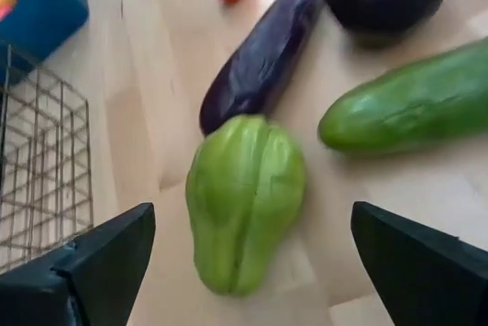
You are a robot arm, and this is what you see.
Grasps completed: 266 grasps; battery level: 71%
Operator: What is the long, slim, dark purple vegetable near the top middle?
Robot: It is an eggplant.
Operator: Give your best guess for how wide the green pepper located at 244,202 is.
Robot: 67mm.
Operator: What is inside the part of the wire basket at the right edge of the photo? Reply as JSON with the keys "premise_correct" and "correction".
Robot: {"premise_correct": false, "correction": "The wire basket is at the left edge of the photo, not the right."}
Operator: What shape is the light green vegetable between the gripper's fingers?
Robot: Pear-shaped, with lengthwise grooves
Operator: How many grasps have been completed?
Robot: The robot has completed 266 grasps.
